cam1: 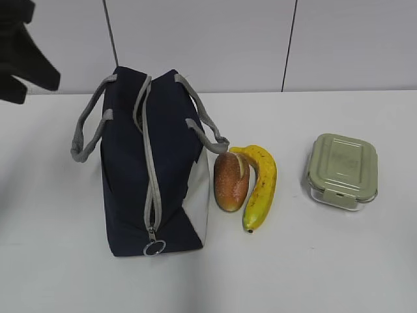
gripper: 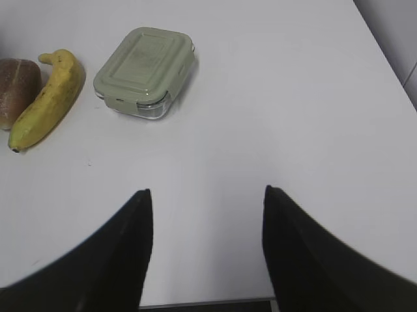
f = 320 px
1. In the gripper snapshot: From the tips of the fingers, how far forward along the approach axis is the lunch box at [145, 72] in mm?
317
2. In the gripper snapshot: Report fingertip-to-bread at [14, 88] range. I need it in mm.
407
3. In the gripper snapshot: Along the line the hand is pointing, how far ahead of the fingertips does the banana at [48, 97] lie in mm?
322
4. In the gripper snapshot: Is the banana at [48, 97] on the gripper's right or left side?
left
